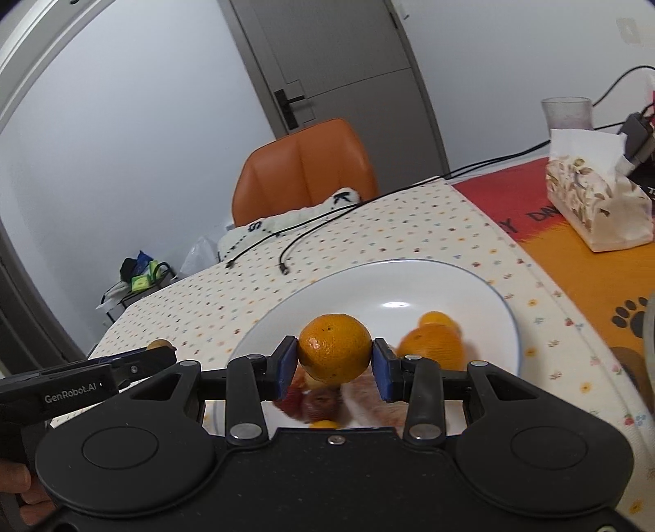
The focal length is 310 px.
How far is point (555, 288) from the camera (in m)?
0.199
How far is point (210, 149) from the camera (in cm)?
153.1
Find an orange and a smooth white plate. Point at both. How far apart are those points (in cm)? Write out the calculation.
Orange: pixel (335, 346), depth ≈ 12.7 cm
Smooth white plate: pixel (387, 294), depth ≈ 25.2 cm
Difference in the image plane ≈ 4.5 cm
Depth difference = 25.2 − 12.7 = 12.5 cm
Distance = √(difference in the image plane² + depth difference²) = √(4.5² + 12.5²) = 13.3 cm
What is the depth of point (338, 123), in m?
0.778
